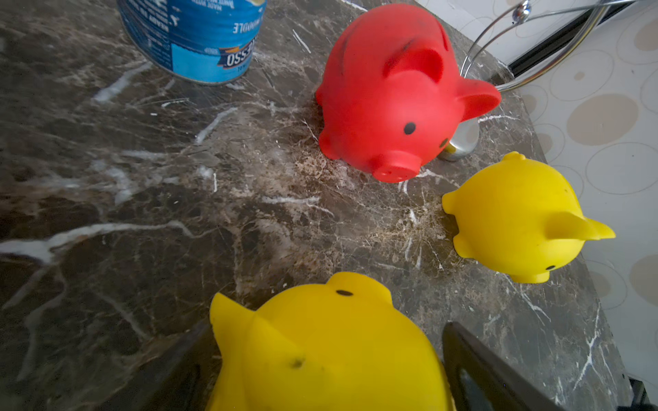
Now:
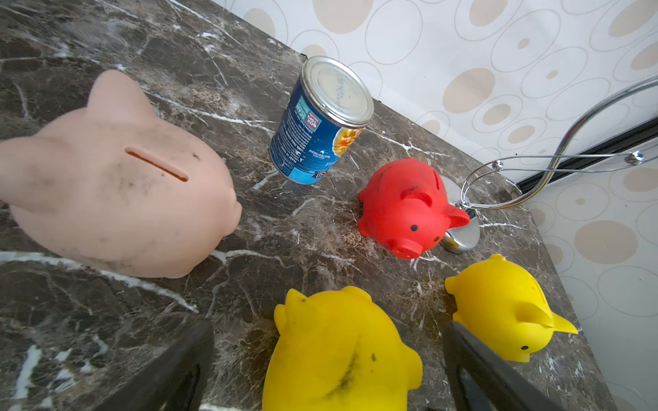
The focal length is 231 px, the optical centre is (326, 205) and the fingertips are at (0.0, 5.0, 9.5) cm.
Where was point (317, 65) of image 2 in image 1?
out of view
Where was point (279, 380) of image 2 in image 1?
out of view
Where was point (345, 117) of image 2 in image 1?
out of view
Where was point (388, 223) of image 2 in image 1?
[365, 128]
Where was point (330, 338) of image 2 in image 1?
out of view
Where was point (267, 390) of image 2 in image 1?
out of view
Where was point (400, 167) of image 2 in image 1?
[375, 19]
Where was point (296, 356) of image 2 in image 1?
out of view
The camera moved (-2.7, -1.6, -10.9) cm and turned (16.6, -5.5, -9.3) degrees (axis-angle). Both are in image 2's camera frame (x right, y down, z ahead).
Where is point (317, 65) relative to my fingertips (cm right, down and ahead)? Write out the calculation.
Same point in image 1: out of view, so can't triangulate
Depth ≈ 23.2 cm
Right of the camera ≈ -0.9 cm
Down from the camera ≈ -13.2 cm
From the fingertips = (right, down, depth) − fingertips = (-0.9, -13.2, 23.2) − (0.0, 5.0, 9.5) = (-0.9, -18.2, 13.7) cm
Between the fingers? no
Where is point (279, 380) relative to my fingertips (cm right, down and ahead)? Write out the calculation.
Same point in image 1: out of view, so can't triangulate
Depth ≈ 14.5 cm
Right of the camera ≈ -2.9 cm
Down from the camera ≈ 10.3 cm
From the fingertips = (right, down, depth) − fingertips = (-2.9, 10.3, 14.5) − (0.0, 5.0, 9.5) = (-2.9, 5.3, 5.0) cm
Between the fingers? no
